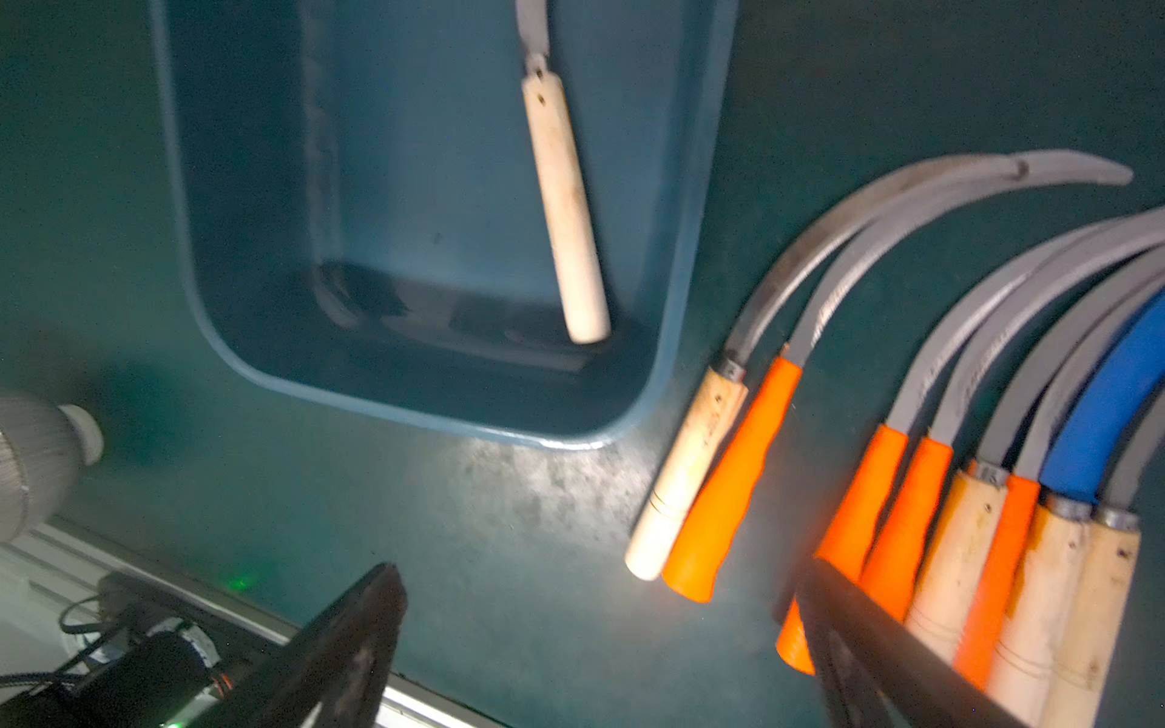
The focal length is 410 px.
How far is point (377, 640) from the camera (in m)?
0.091
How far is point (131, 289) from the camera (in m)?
0.304
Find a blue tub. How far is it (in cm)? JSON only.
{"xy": [370, 266], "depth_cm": 26.0}
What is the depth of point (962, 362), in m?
0.210
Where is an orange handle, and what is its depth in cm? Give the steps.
Position in the image: (701, 547)
Edge pixels: (682, 594), (780, 358)
Size in pixels = √((780 - 682)² + (594 - 358)²) = 256 px
Actual size ≈ 14.2 cm
Depth = focal length × actual size / size in pixels = 410 × 14.2 / 256 = 22.7 cm
